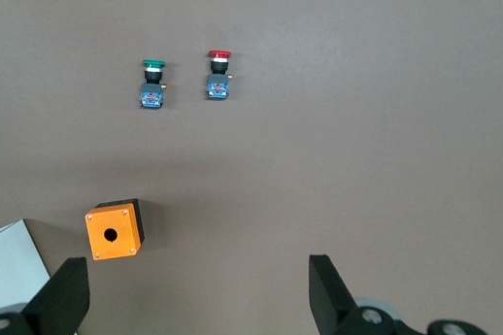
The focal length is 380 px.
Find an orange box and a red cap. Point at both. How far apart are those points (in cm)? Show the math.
Orange box: pixel (115, 221), depth ≈ 60.3 cm
Red cap: pixel (217, 53), depth ≈ 61.6 cm
Difference in the image plane ≈ 31.9 cm
Depth difference = 61.6 - 60.3 = 1.3 cm
Total distance = sqrt(difference in the image plane^2 + depth difference^2) = sqrt(31.9^2 + 1.3^2) = 31.9 cm
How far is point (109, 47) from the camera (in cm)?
64.0
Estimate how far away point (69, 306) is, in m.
0.13
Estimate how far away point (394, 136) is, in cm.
64.3
